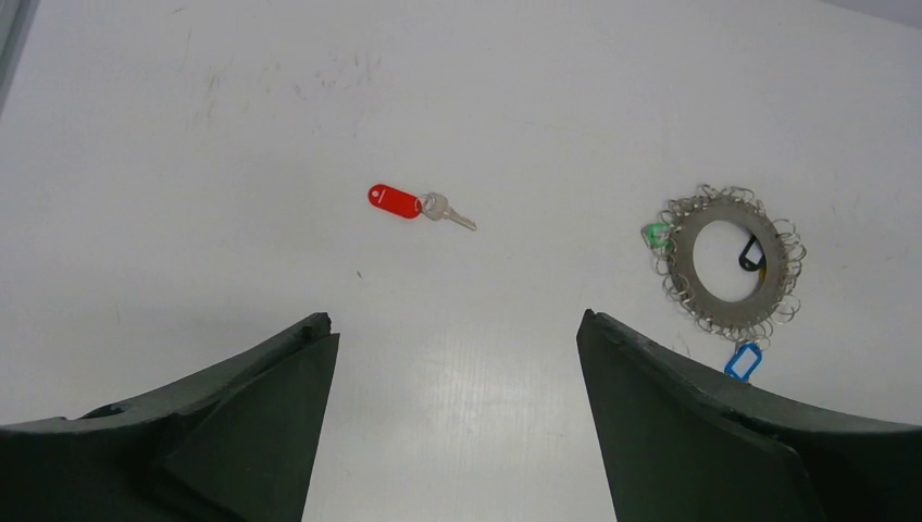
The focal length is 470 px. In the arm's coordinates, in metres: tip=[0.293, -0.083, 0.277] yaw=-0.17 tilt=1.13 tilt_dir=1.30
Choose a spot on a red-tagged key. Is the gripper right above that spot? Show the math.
Red-tagged key: pixel (414, 207)
Where the gripper would land: (396, 362)
Offset right in the picture ≈ 0.010 m
Offset up in the picture ≈ 0.140 m
Picture right, in the arm's axes = (cos(yaw), sin(yaw)) = (cos(-0.17), sin(-0.17)) = (0.986, -0.169)
Picture up, in the arm's axes = (-sin(yaw), cos(yaw)) = (0.169, 0.986)
Move = offset right × picture right + offset up × picture up = 0.010 × (0.986, -0.169) + 0.140 × (0.169, 0.986) = (0.034, 0.136) m
New position = tip + move = (0.293, -0.083) + (0.034, 0.136) = (0.327, 0.053) m
Length of the move = √(0.034² + 0.136²) = 0.140 m
Lined up (within 0.02 m)? 0.140 ≥ 0.02, so no
